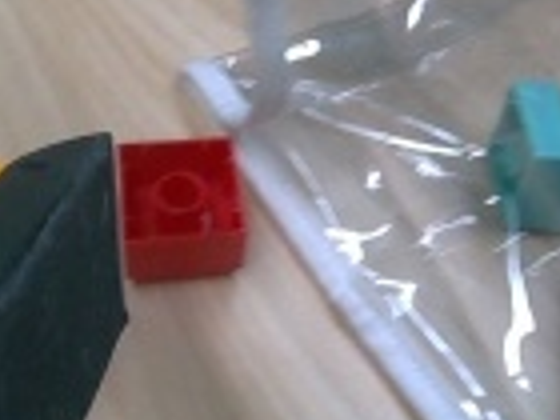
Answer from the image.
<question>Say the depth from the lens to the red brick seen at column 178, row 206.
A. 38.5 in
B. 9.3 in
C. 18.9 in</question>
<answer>B.</answer>
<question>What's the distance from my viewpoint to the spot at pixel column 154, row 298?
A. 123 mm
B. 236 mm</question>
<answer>B.</answer>
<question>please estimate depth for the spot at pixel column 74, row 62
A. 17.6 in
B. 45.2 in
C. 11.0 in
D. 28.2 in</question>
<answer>C.</answer>
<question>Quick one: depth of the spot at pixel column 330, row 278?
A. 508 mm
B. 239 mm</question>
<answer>B.</answer>
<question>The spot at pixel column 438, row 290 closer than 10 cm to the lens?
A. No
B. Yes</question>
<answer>A.</answer>
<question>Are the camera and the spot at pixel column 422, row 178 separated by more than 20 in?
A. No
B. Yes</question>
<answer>A.</answer>
